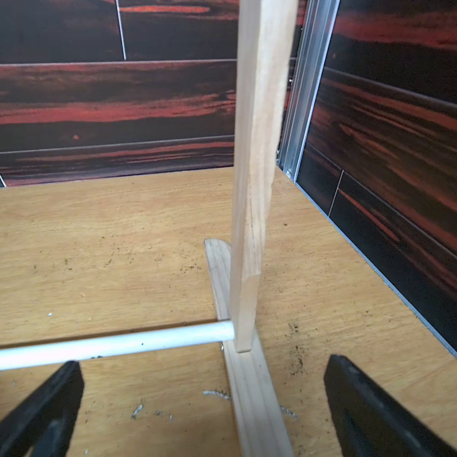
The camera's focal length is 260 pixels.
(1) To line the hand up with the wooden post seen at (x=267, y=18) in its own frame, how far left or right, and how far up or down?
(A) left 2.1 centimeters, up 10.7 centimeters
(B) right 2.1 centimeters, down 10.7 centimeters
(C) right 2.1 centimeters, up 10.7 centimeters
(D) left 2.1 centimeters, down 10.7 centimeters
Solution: (C) right 2.1 centimeters, up 10.7 centimeters
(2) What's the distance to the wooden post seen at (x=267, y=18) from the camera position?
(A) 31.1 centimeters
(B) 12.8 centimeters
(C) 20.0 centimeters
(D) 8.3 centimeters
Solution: (D) 8.3 centimeters
